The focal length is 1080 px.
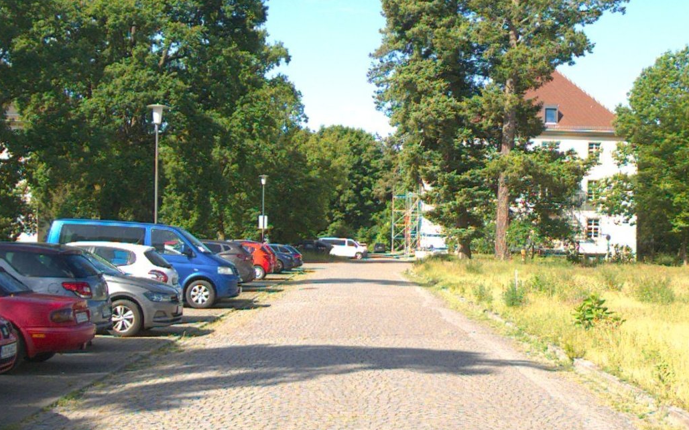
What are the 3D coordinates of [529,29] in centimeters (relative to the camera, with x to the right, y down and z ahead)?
(1108, -1064, 6485)

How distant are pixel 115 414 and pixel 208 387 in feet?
6.05

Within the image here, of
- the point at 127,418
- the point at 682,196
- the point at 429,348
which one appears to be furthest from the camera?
the point at 682,196

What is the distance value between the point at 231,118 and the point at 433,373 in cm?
6412

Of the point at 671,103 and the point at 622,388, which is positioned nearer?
the point at 622,388

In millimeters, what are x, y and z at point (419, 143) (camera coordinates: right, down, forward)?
(4733, -4277, 68186)

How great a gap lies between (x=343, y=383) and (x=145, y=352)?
4.65 m

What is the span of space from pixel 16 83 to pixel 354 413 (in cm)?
6148

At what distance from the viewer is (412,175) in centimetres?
6892

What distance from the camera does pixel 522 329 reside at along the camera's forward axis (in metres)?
19.9

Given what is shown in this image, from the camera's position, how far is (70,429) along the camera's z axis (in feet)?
29.9

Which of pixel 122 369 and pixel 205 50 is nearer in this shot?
pixel 122 369

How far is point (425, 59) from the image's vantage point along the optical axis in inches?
2755

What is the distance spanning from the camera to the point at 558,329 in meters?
17.3

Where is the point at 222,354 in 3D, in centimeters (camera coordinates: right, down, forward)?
(-167, 183, 1494)

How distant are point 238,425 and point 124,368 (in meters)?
5.15

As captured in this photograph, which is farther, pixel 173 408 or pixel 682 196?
pixel 682 196

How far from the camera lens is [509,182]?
65.4m

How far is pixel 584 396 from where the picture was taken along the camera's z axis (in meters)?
11.2

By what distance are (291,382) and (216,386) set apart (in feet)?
2.64

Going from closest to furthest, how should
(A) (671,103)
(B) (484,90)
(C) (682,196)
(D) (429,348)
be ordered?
(D) (429,348), (B) (484,90), (C) (682,196), (A) (671,103)

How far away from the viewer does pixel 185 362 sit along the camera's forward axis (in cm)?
1422

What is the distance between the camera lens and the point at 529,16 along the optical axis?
6545 centimetres
